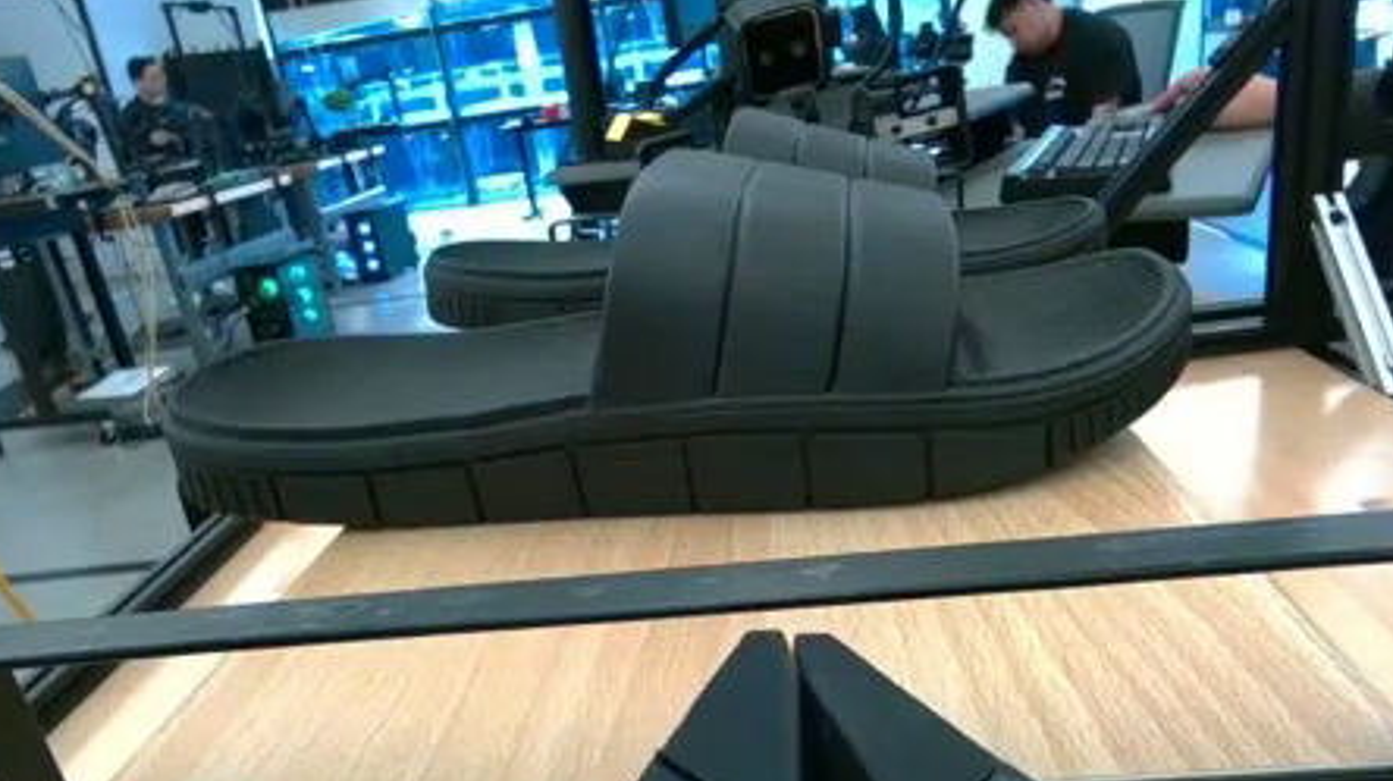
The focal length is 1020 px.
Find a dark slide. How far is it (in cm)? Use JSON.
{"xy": [804, 371], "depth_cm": 19.0}
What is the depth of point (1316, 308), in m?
0.693
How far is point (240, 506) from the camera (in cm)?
20.8
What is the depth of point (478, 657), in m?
0.155
